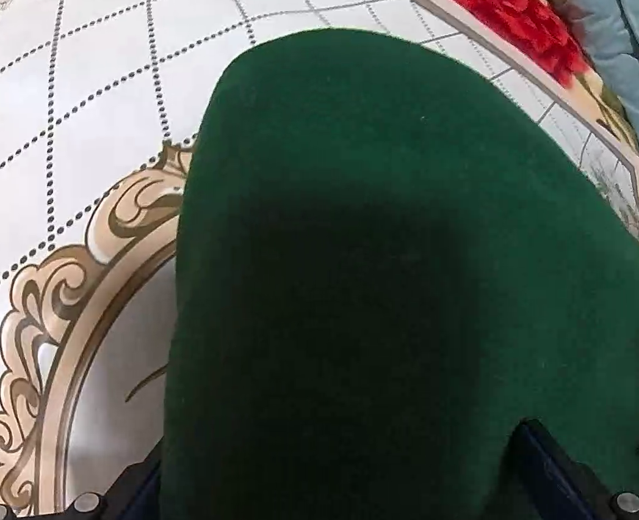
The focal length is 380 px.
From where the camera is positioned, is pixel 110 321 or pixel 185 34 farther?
pixel 185 34

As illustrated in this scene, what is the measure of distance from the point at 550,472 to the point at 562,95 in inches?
16.71

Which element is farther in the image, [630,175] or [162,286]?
[630,175]

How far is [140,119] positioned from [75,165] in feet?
0.11

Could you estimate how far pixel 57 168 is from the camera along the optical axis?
4.83 inches

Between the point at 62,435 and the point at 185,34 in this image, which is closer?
the point at 62,435

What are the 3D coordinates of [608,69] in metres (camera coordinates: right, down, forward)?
(0.448, -0.333, 0.420)

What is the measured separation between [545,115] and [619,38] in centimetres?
38.0

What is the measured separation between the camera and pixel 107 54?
14.5 cm

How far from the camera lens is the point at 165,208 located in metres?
0.14

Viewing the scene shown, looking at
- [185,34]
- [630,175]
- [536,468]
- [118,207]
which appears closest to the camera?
[536,468]

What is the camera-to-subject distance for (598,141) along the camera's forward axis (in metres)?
0.33

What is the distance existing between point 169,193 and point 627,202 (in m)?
0.44

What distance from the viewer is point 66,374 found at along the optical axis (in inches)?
4.18

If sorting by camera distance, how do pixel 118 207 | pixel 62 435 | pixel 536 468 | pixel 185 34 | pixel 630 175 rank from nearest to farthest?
pixel 536 468 → pixel 62 435 → pixel 118 207 → pixel 185 34 → pixel 630 175

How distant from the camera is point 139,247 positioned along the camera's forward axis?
0.13 m

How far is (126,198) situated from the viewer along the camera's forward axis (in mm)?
132

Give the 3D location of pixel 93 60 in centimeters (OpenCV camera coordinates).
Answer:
(-11.3, -10.1, 14.2)

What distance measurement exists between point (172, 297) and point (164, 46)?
128mm

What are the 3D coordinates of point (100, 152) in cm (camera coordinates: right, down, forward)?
(-9.0, -4.6, 13.1)

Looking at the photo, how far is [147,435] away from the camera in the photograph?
11.1 cm

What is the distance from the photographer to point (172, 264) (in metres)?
0.13

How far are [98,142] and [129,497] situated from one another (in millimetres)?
131
